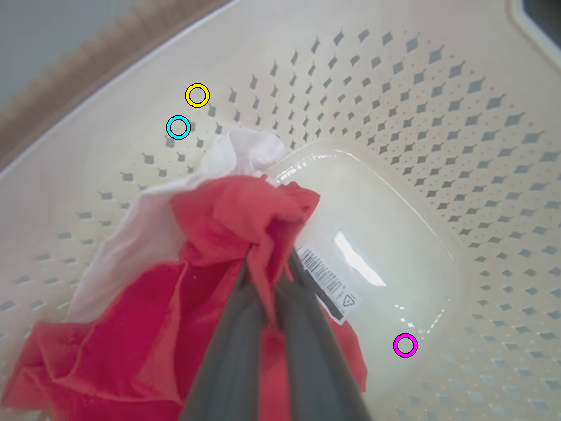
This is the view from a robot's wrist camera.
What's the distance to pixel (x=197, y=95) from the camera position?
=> 16.2 centimeters
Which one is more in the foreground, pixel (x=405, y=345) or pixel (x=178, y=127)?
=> pixel (x=178, y=127)
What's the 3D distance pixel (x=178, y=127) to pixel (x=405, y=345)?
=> 22.4 centimeters
